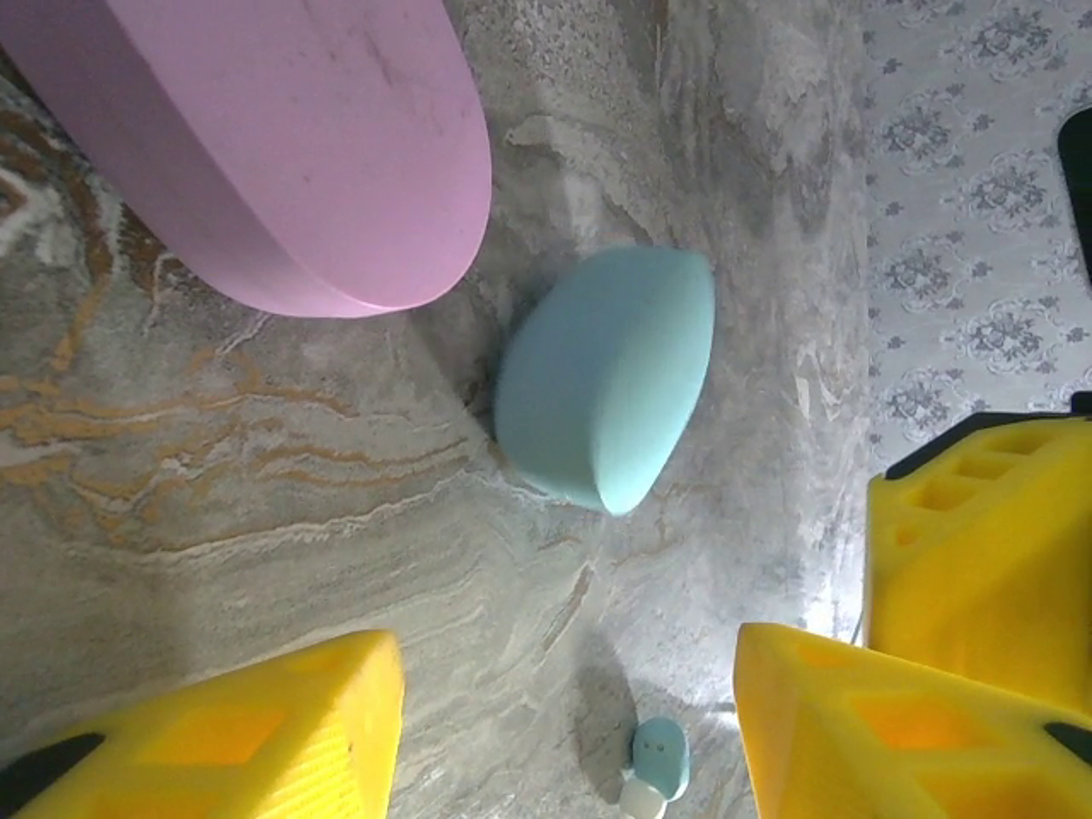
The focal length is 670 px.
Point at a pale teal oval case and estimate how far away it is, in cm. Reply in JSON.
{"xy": [608, 376], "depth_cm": 11.2}
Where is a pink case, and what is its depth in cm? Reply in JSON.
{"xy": [290, 137], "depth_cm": 6.2}
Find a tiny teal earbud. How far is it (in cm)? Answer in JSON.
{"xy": [656, 756], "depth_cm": 17.8}
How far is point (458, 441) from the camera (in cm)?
12.2
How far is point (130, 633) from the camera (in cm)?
7.5
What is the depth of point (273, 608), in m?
0.09
